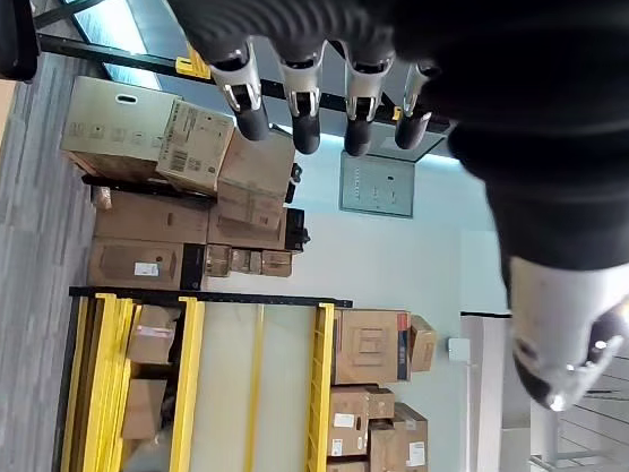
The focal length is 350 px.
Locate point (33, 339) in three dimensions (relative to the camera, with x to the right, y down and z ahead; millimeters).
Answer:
(-1160, 429, 1488)

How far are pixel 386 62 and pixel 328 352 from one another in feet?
6.459

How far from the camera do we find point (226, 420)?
2151mm

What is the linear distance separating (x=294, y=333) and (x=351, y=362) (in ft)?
1.440

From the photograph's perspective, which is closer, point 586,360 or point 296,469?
point 586,360

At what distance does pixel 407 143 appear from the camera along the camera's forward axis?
0.218 meters

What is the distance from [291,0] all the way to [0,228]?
1.597 metres

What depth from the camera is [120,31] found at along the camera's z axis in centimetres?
180.2

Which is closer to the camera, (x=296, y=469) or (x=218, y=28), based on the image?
(x=218, y=28)

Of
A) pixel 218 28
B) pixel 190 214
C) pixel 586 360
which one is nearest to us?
pixel 218 28

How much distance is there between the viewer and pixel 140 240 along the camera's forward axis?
1926mm

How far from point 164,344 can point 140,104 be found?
1.139 meters

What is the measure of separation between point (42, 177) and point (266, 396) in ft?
5.408

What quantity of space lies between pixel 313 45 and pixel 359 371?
2120 mm

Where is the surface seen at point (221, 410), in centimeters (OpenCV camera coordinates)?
(-57.6, 108.2, 215.4)

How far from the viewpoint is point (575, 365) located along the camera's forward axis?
0.490 ft

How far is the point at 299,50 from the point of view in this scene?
9.5cm

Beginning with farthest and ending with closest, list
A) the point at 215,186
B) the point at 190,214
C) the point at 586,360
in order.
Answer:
the point at 190,214 → the point at 215,186 → the point at 586,360

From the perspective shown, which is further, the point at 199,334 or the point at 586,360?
the point at 199,334

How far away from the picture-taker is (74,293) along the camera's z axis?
172.8 cm

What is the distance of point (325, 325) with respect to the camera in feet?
6.485

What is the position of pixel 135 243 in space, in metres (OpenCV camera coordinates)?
(-0.954, 0.046, 1.919)

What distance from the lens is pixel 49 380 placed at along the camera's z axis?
162.1 centimetres
